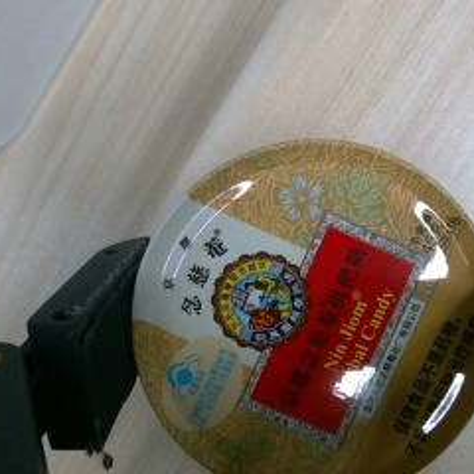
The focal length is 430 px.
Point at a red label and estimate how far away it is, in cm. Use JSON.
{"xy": [316, 372], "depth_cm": 7.8}
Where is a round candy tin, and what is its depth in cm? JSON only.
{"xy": [316, 311], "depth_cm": 7.8}
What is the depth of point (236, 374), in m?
0.079
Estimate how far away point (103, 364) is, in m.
0.072
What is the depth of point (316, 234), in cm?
7.7
